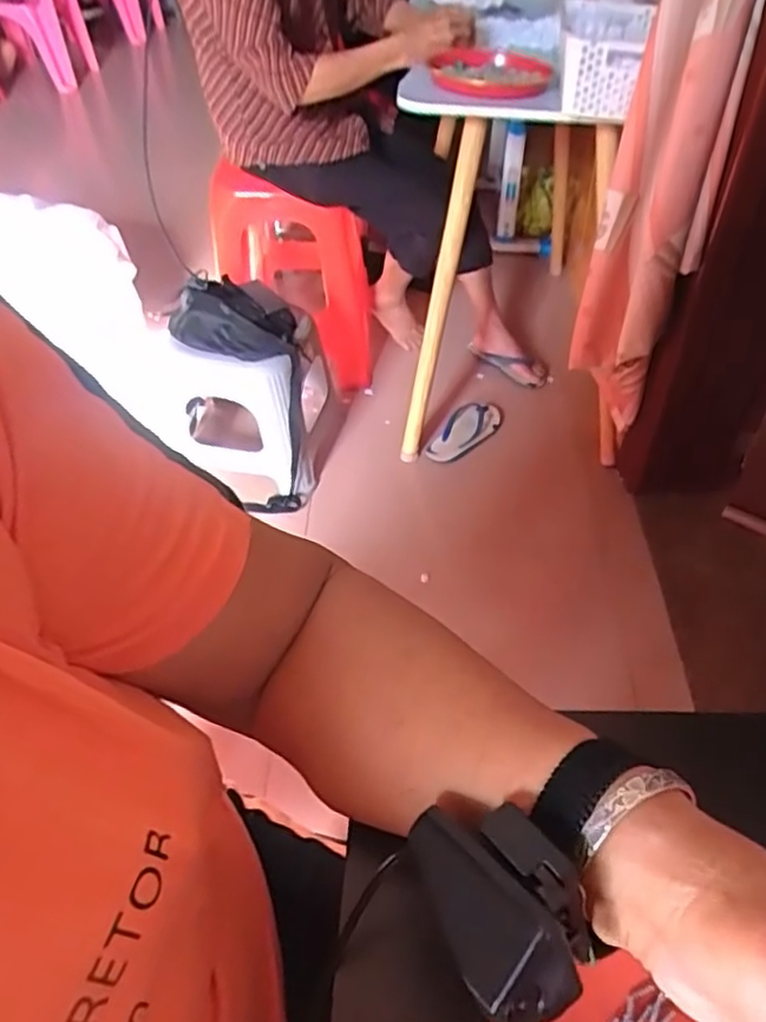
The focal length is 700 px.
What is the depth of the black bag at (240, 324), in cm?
130.1
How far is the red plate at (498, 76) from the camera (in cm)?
117.6
